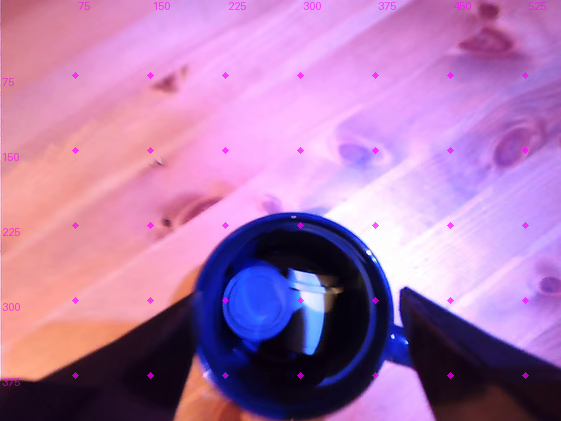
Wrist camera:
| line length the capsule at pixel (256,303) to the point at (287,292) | 0.7 inches |
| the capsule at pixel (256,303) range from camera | 7.6 inches |
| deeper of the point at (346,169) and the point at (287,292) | the point at (346,169) |
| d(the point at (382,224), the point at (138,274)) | 6.1 inches |
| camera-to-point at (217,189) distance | 10.0 inches |
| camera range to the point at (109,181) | 10.0 inches |
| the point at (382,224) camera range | 10.0 inches |
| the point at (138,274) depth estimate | 9.5 inches |
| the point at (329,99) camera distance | 10.6 inches |
